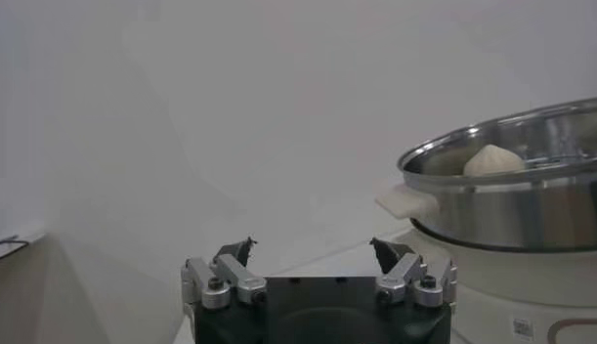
<question>What distance is there between the surface at x=378, y=229 and the surface at x=268, y=147? Roughly is fine.</question>
<answer>32 cm</answer>
<question>Guess how far the surface at x=21, y=277 is from the lens. Roughly is fine.</question>
<answer>67 cm</answer>
<question>What is the distance between the camera and the surface at x=378, y=229? Roughly is fine.</question>
<answer>76 cm</answer>
<question>Along the viewing direction, how far away is the surface at x=346, y=115? Roughly is fine.</question>
<answer>69 cm</answer>
